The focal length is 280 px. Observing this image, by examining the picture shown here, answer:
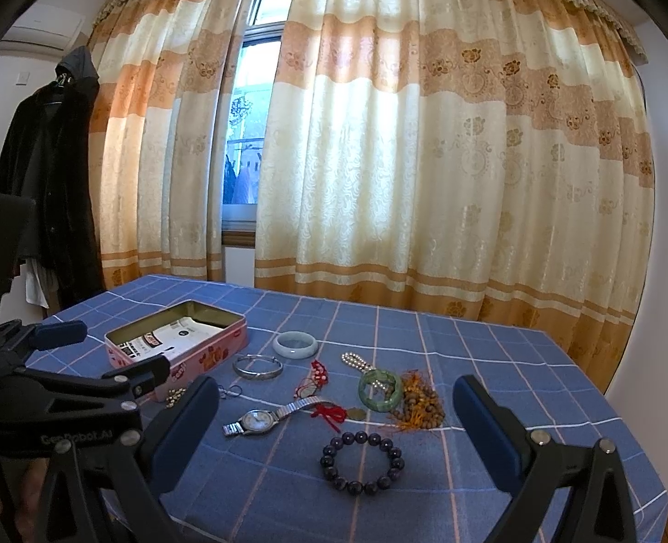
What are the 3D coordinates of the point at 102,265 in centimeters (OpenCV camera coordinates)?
(-110.5, -5.9, 100.7)

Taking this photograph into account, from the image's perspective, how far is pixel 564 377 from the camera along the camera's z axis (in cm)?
36.5

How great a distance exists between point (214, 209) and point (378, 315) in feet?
2.566

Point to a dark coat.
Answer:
(53, 177)

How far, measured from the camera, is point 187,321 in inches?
18.84

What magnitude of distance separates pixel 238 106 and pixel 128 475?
1.400 m

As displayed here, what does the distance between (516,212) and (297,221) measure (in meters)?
0.827

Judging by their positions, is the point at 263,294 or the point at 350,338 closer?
the point at 350,338

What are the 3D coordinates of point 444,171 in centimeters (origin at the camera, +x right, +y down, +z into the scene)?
(37.4, -34.9, 86.9)

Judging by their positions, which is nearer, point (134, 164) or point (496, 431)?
point (496, 431)

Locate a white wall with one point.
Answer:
(663, 259)

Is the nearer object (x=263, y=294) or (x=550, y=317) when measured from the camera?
(x=263, y=294)

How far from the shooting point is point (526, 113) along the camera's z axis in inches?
30.23

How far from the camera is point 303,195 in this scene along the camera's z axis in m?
0.910

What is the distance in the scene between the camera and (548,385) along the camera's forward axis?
0.348 m

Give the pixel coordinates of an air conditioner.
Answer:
(43, 34)

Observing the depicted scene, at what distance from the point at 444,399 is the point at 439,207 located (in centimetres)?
72.7

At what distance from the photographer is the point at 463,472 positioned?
20.7 centimetres

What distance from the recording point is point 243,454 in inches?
8.72

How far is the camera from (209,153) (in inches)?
36.01
